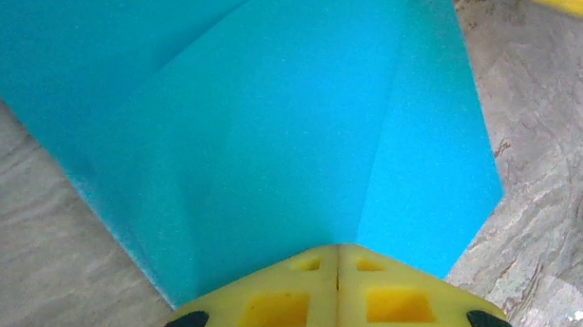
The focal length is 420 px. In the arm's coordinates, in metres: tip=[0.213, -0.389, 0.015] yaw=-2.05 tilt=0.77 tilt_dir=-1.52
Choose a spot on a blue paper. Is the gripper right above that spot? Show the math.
Blue paper: pixel (223, 39)
Spot straight below the gripper: (328, 266)
Gap right in the picture ~ -0.025 m
Gap up in the picture ~ 0.050 m
Picture right, in the arm's axes = (cos(yaw), sin(yaw)) = (cos(-2.05), sin(-2.05)) = (-0.461, -0.887)
Picture up, in the arm's axes = (-sin(yaw), cos(yaw)) = (0.887, -0.461)
Move = gap right * picture right + gap up * picture up = -0.025 * (-0.461, -0.887) + 0.050 * (0.887, -0.461) = (0.056, -0.001) m
New position = tip + move = (0.213, -0.389) + (0.056, -0.001) = (0.269, -0.390) m
Length of the move = sqrt(0.056**2 + (-0.001)**2) = 0.056 m
Lined up (within 0.02 m)? 0.056 >= 0.02, so no
